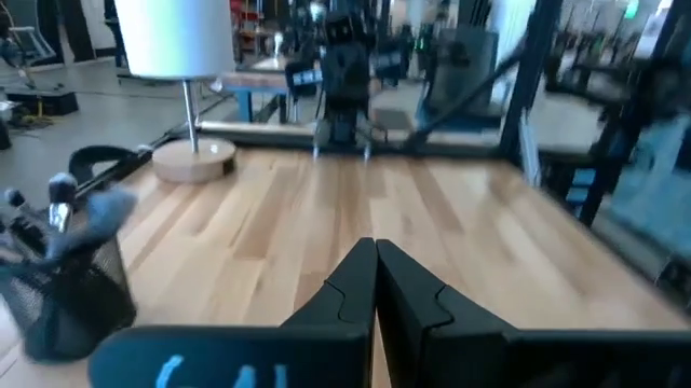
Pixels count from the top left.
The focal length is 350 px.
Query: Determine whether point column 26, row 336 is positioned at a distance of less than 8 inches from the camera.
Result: no
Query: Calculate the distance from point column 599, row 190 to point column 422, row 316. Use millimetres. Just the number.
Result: 922
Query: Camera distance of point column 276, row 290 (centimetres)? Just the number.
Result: 36.4
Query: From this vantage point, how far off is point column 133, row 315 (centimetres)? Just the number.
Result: 31.8
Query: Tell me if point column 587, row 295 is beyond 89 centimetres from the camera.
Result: no
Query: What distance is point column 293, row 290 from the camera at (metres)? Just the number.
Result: 0.365
